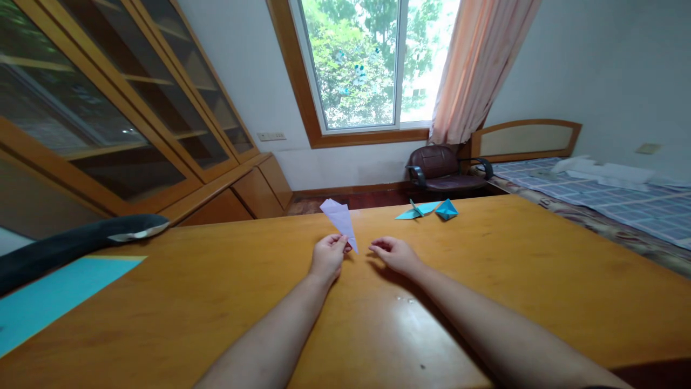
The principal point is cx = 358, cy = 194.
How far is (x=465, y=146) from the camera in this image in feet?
5.613

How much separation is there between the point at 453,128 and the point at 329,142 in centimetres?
115.4

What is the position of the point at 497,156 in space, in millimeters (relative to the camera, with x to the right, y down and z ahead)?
(1391, -503, 1696)

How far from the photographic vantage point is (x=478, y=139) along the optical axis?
157.5 cm

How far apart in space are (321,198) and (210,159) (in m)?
1.193

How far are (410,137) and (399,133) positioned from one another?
15.8 centimetres

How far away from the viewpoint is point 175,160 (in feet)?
2.781

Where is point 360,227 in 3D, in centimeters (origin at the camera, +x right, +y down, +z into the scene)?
(0.5, 14.4, 54.2)

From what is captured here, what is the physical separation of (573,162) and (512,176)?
2.293ft

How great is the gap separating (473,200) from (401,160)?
129.0cm

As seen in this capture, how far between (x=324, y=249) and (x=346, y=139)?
1.497 m

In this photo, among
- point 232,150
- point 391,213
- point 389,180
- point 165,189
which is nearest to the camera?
point 391,213

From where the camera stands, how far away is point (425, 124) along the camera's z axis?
1.685 m

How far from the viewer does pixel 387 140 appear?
1.675 meters

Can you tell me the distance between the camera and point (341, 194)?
1.944 m

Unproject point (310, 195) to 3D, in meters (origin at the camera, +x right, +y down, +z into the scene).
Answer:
(-0.568, 0.014, 1.979)

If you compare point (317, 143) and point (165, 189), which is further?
point (317, 143)

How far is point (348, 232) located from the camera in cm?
40.3

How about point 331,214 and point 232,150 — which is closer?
point 331,214

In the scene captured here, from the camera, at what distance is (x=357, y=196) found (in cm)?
194.1

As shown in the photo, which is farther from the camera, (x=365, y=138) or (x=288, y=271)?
(x=365, y=138)

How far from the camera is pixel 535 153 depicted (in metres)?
1.679

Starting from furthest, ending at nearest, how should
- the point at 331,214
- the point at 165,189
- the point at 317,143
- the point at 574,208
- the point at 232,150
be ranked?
the point at 317,143 > the point at 232,150 > the point at 574,208 > the point at 165,189 > the point at 331,214
